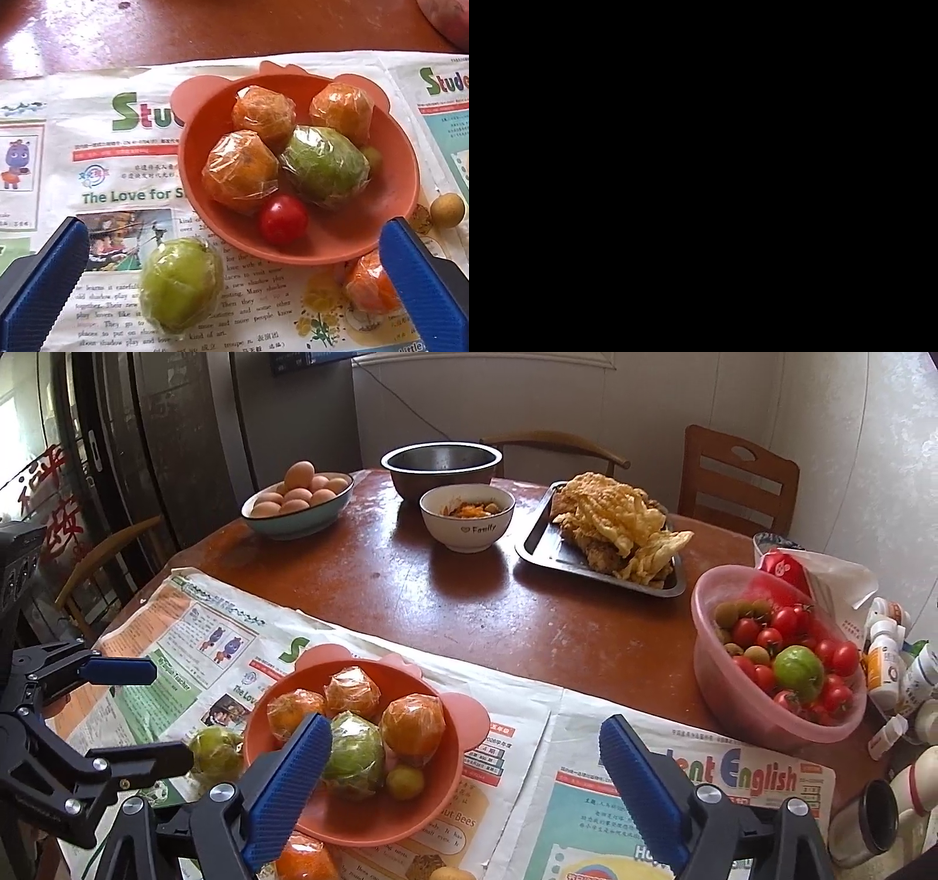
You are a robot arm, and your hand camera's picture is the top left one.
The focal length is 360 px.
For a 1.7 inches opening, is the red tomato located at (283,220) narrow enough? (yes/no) Yes
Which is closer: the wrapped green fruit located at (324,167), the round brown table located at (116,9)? wrapped green fruit
